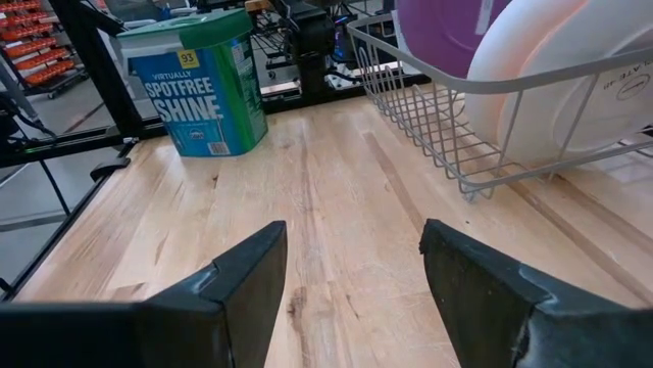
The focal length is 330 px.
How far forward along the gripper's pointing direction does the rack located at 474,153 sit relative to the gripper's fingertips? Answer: 30.8cm or so.
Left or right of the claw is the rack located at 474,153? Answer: Right, no doubt.
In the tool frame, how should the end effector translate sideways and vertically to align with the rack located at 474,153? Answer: It's 17.6cm to the right and 5.2cm down in the gripper's frame.
